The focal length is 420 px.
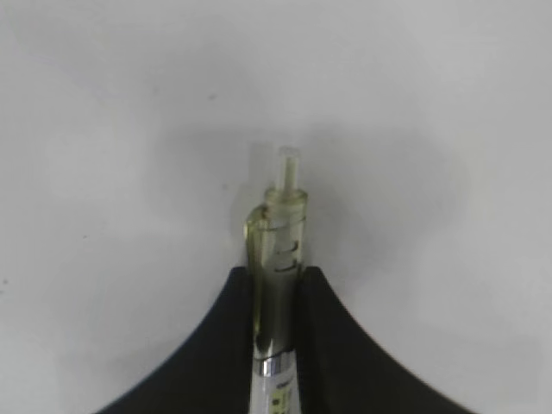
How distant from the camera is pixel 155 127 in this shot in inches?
4.24

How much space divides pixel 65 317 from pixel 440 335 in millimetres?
111

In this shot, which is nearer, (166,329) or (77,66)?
(77,66)

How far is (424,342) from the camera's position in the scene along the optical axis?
13.2 cm

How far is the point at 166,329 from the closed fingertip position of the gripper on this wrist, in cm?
3.5

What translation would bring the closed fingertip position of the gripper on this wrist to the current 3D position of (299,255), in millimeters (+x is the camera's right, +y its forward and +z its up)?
(7, -9, 8)

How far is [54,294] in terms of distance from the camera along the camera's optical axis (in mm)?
119

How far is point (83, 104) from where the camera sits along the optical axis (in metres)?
0.105

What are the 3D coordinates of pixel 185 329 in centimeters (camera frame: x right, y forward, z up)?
(-2.7, 12.5, -4.1)

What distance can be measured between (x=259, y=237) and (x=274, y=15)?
5.5cm

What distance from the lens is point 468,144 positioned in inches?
4.49

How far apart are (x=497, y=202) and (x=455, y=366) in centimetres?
5.5

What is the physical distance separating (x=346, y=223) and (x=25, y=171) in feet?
0.280

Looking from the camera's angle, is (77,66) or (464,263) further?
(464,263)

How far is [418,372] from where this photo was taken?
135 millimetres

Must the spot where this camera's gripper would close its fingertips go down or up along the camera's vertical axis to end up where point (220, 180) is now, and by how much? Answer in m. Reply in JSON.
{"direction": "up", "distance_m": 0.028}

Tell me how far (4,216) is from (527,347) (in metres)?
0.158

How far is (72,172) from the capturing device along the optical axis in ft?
0.360

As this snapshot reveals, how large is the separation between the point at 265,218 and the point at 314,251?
0.022m

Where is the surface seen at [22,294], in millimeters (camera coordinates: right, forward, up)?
(-71, 119, -29)

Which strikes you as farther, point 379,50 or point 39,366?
point 39,366

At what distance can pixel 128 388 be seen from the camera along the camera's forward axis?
130 mm

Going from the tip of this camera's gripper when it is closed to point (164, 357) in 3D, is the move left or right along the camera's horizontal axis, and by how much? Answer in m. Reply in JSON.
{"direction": "left", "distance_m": 0.033}

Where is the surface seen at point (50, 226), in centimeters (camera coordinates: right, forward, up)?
(-6.1, 11.4, -1.0)

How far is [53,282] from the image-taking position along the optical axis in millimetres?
118
